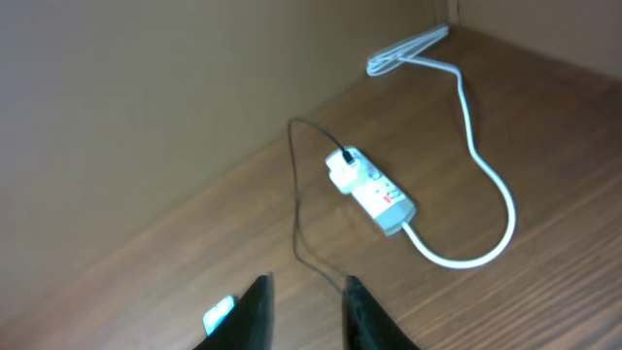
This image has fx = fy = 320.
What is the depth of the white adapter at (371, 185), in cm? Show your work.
True span ≈ 6.6 cm
Endpoints: (357, 200), (382, 174)
Span in the image = √((382 − 357)² + (200 − 174)²) = 36 px
Depth = focal length × true span / span in the image = 320 × 6.6 / 36 = 58.7 cm
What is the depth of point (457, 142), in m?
0.561
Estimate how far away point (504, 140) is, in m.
0.523
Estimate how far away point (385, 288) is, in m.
0.466
